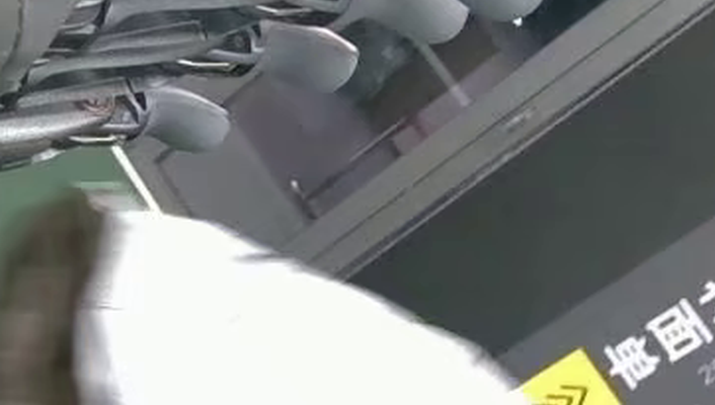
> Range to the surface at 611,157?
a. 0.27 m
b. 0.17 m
a
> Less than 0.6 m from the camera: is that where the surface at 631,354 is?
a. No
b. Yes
b
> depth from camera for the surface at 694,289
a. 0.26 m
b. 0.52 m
a
